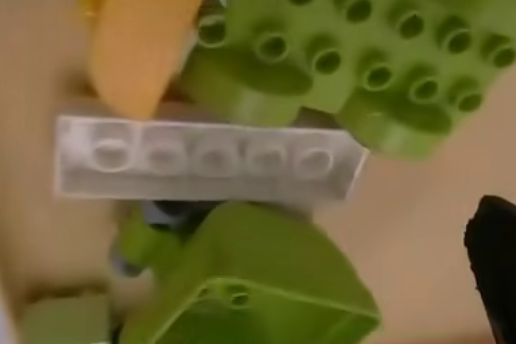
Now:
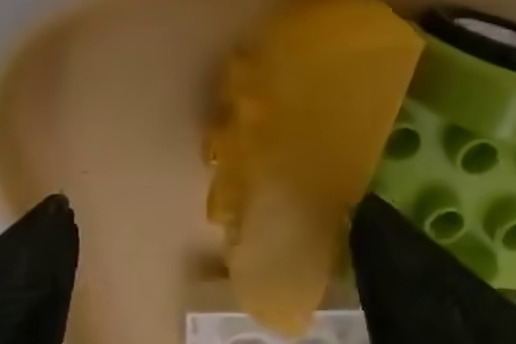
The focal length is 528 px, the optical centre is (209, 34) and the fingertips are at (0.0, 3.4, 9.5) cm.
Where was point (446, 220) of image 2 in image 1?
[272, 43]
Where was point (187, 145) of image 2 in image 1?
out of view
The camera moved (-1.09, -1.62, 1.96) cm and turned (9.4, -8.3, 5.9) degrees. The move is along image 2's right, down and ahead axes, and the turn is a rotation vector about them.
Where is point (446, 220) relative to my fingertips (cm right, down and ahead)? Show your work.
In image 1: (272, 43)
Lens distortion: small
With the camera's turn undone = (272, 43) rotated by (-9.4, 8.3, -5.9) degrees = (358, 121)
Parallax in y = 121 − 220 = -99 px
Pixels from centre = 121 − 34 = 87 px
Depth = (focal length × move down − pixels from centre × move ahead) ÷ parallax = (528 × (-1.62) − 87 × 1.96) ÷ (-99) = (-855.36 − 170.52) ÷ (-99) = -1025.88 ÷ (-99) = 10.4 cm
Right of the camera = (x − centre x) × depth ÷ focal length = (446 − 209) × 10.4 ÷ 528 = 4.7 cm
Down from the camera = (y − centre y) × depth ÷ focal length = (220 − 34) × 10.4 ÷ 528 = 3.7 cm
Offset = (right, down, depth) − fingertips = (4.7, 3.7, 10.4) − (0.0, 3.4, 9.5) = (4.7, 0.3, 0.9) cm
Between the fingers? maybe
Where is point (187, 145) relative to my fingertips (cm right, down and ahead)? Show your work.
In image 1: out of view, so can't triangulate
Depth ≈ 12.3 cm
Right of the camera = (x − centre x) × depth ÷ focal length = (187 − 209) × 12.3 ÷ 528 = -0.5 cm
Down from the camera = (y − centre y) × depth ÷ focal length = (145 − 34) × 12.3 ÷ 528 = 2.6 cm
Offset = (right, down, depth) − fingertips = (-0.5, 2.6, 12.3) − (0.0, 3.4, 9.5) = (-0.5, -0.8, 2.8) cm
Between the fingers? no
